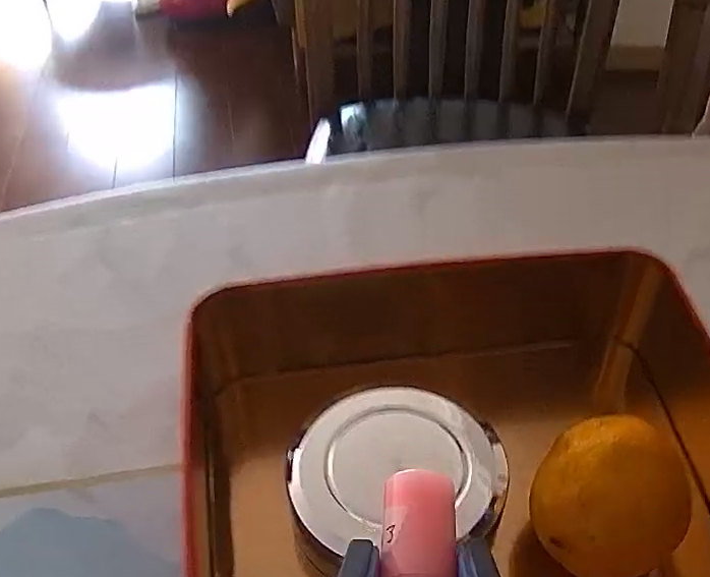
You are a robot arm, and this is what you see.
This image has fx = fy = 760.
Operator: What's the distance from my viewpoint to the spot at pixel (173, 330)?
(a) 339 mm
(b) 161 mm
(c) 712 mm
Robot: a
Operator: Give the depth of the spot at pixel (478, 279) relative to the camera.
(a) 565 mm
(b) 2249 mm
(c) 284 mm
(d) 1128 mm
Robot: c
Operator: From the viewpoint of this shot, is the spot at pixel (681, 504) under 500 mm away?
(a) Yes
(b) No
Robot: a
Operator: If I'm looking through this camera, how far away is the spot at pixel (148, 196)?
(a) 664 mm
(b) 1070 mm
(c) 412 mm
(d) 1725 mm
Robot: c
Operator: Would the spot at pixel (433, 65) be farther from the viewpoint than the spot at pixel (219, 50)?
(a) Yes
(b) No
Robot: b
Operator: Kindly provide the distance between the spot at pixel (173, 330) and the spot at pixel (433, 65).
(a) 1386 mm
(b) 2268 mm
(c) 3712 mm
(d) 847 mm
Robot: d
Operator: What depth would a depth sensor at the camera report for the spot at pixel (164, 569)?
(a) 447 mm
(b) 255 mm
Robot: b
Operator: Could you tell me how far apart the spot at pixel (681, 504) and the spot at pixel (164, 569) really are?
(a) 497 mm
(b) 180 mm
(c) 354 mm
(d) 252 mm
Robot: b
